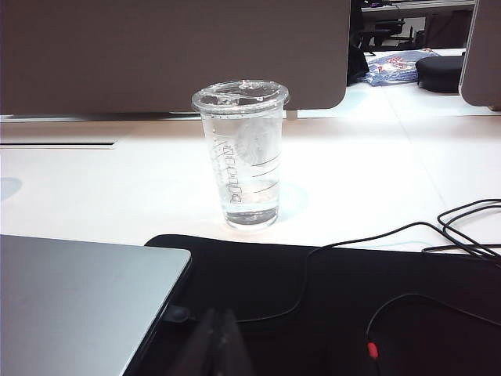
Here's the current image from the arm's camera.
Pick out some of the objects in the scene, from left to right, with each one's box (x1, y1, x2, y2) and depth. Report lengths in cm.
silver laptop: [0, 236, 190, 376]; 28.1 cm
black desk mat: [138, 235, 501, 376]; 26.4 cm
clear plastic cup: [192, 80, 289, 230]; 32.5 cm
clear plastic bag: [362, 49, 439, 86]; 90.8 cm
black cable: [422, 199, 501, 269]; 33.7 cm

